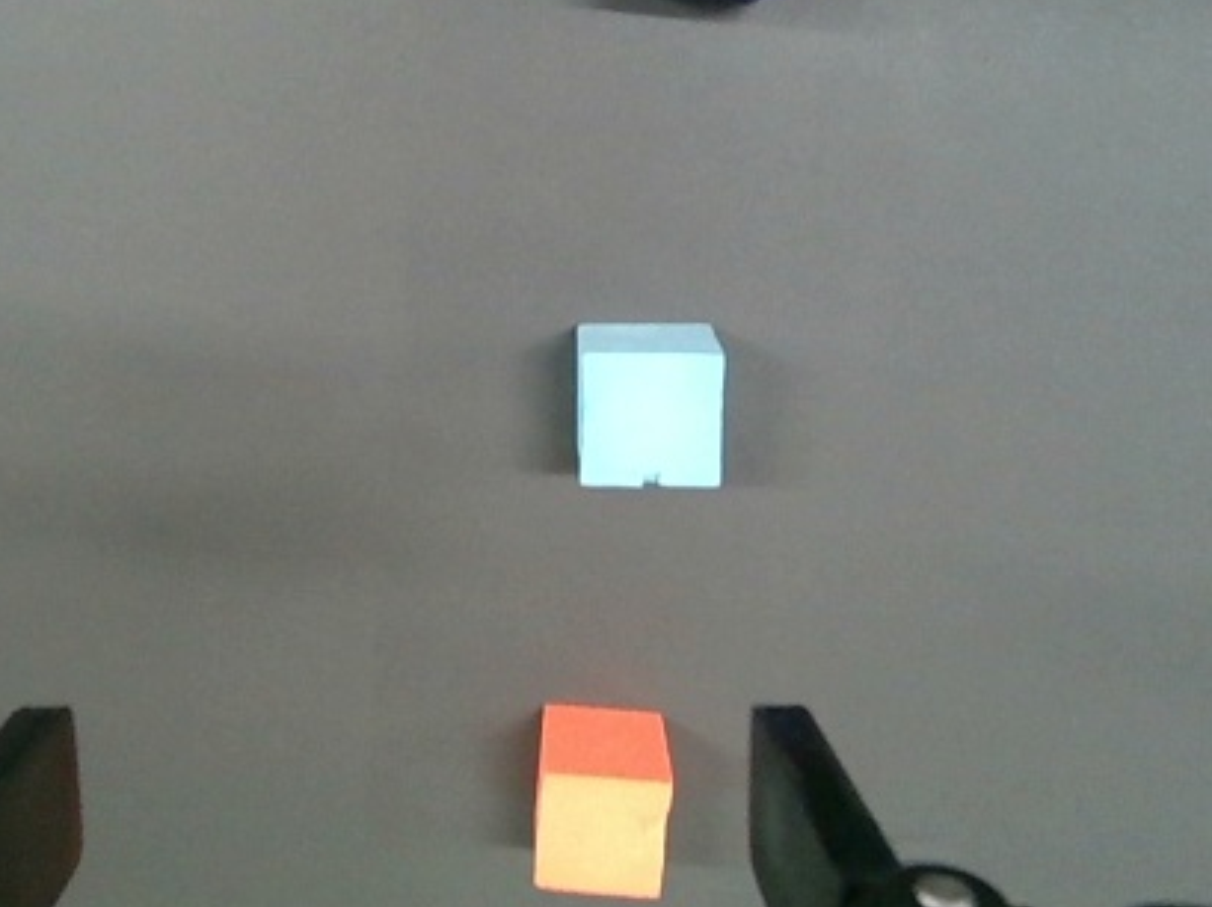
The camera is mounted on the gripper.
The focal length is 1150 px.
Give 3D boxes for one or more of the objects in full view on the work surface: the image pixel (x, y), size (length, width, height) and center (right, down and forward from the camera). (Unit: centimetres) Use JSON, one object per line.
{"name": "light blue cube", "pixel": [650, 395], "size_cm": [6.3, 6.1, 5.7], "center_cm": [1.8, -2.7, 52.6]}
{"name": "orange cube", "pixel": [606, 775], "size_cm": [6.7, 6.2, 6.1], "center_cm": [-0.5, 16.6, 58.6]}

